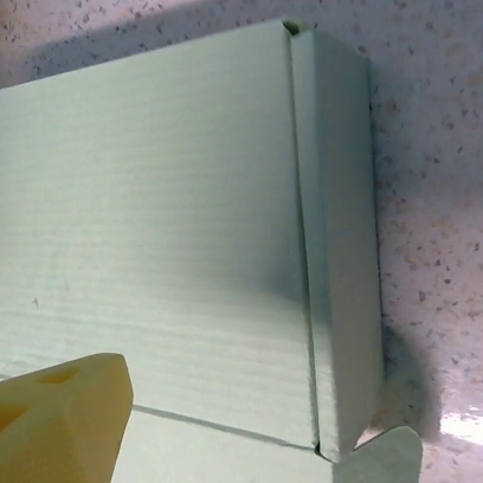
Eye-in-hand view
Left or right: where is the box @ (165, 205) relative to the jaws?
left
